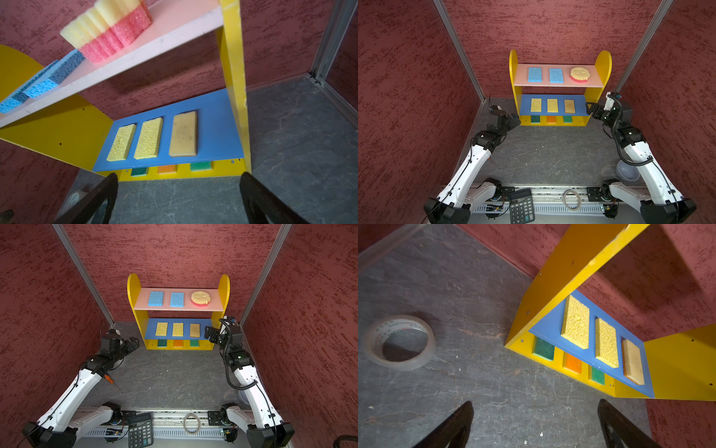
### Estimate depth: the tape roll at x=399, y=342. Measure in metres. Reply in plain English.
From the viewpoint of this photo, the tape roll at x=399, y=342 is 0.258 m away.

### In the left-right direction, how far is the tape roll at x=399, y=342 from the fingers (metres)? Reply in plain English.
Measured left/right from the fingertips, the tape roll at x=399, y=342 sits 0.277 m left.

